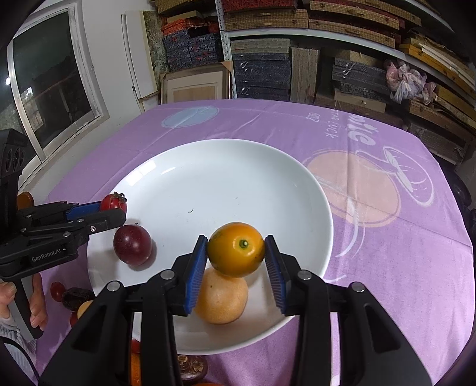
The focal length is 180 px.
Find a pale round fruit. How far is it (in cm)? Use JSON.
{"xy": [222, 299], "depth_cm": 10.8}
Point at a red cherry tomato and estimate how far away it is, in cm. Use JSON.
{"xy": [114, 200], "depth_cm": 15.6}
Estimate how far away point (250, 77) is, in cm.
106.2
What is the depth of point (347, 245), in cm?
16.0
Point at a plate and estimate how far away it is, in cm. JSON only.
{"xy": [199, 186], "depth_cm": 23.7}
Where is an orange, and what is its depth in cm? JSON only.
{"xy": [235, 249], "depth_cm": 10.3}
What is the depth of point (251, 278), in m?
0.14
